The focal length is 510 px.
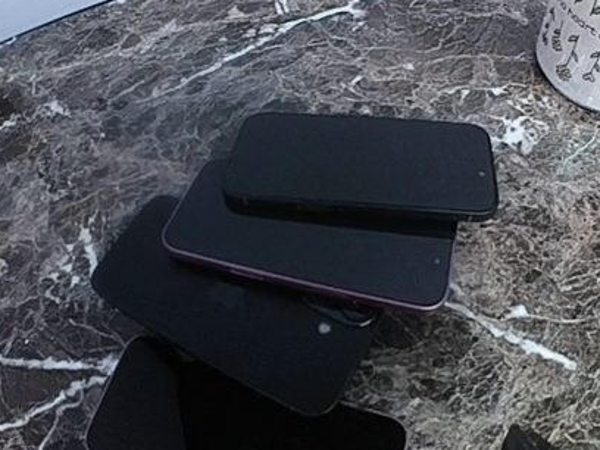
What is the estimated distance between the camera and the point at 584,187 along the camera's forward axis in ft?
0.86

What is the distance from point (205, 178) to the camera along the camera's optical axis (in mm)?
279

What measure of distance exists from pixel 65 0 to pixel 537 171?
0.43m

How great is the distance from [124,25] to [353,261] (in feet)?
0.93

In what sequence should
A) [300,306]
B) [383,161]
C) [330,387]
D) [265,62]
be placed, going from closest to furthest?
[330,387]
[300,306]
[383,161]
[265,62]

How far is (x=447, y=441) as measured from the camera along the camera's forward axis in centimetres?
21.3

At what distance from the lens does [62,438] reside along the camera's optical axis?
0.23m

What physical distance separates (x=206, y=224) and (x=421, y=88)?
16.0 cm

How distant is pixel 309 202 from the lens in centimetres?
25.8

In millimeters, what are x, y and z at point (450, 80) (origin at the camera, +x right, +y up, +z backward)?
(98, 93, -309)

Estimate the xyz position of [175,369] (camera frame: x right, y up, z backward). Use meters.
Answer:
(-0.060, -0.071, -0.234)

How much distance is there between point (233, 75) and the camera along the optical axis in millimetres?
332

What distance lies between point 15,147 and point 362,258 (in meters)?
0.27

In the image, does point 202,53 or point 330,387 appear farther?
point 202,53

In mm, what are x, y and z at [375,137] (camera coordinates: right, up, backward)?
(43, 49, -279)

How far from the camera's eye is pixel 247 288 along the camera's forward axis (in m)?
0.25

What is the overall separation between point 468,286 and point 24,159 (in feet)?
1.00

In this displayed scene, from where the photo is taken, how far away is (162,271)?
25.6 cm

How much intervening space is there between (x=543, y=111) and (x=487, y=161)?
0.231 ft

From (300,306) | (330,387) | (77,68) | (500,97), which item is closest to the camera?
(330,387)

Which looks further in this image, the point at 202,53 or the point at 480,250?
the point at 202,53

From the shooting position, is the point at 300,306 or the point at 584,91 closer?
the point at 300,306

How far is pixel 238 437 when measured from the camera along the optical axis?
0.710 ft
